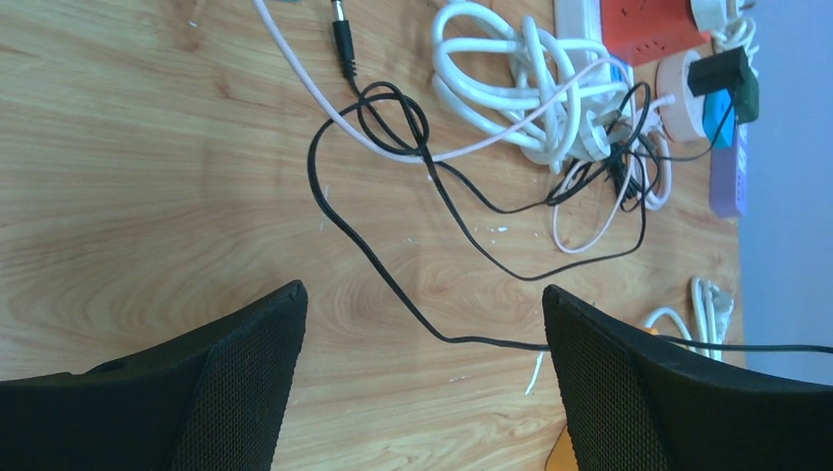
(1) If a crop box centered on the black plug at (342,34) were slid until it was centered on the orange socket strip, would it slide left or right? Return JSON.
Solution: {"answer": "right"}
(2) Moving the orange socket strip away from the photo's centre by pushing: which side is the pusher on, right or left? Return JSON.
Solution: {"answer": "left"}
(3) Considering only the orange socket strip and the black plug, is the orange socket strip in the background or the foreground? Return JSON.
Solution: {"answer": "the background"}
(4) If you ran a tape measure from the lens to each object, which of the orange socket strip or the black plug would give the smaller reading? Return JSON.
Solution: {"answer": "the black plug"}
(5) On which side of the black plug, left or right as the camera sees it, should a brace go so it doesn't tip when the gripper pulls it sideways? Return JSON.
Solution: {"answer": "right"}
